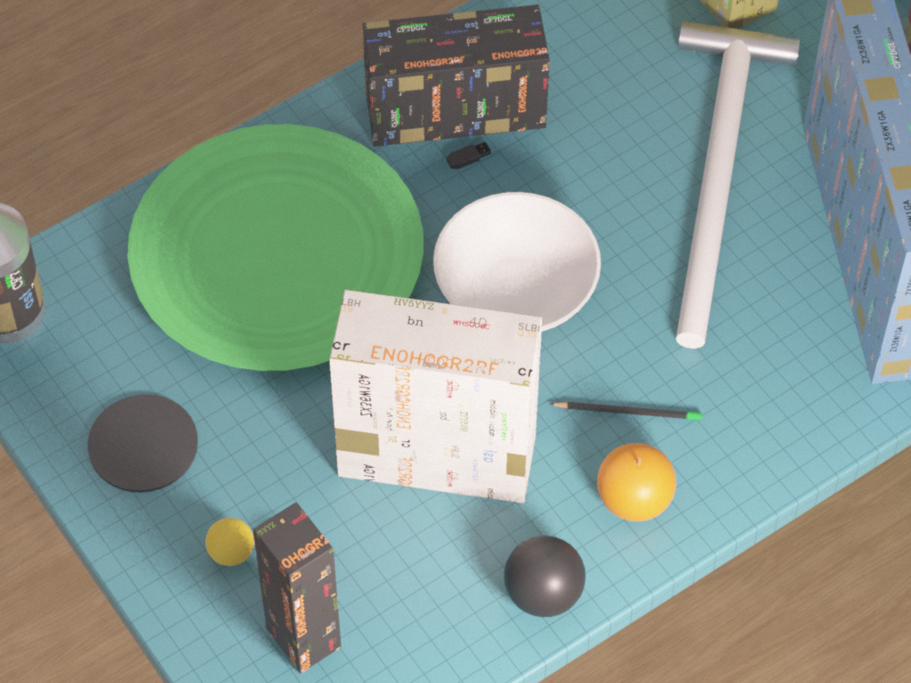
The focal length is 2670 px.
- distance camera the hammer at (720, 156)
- The depth is 2.40 m.
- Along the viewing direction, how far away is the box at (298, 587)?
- I'd estimate 2.04 m.
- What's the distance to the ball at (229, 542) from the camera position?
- That's 2.18 m.
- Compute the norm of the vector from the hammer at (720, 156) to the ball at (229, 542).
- I'd say 0.58 m.
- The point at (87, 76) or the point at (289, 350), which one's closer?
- The point at (289, 350) is closer.
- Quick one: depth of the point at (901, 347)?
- 2.26 m.
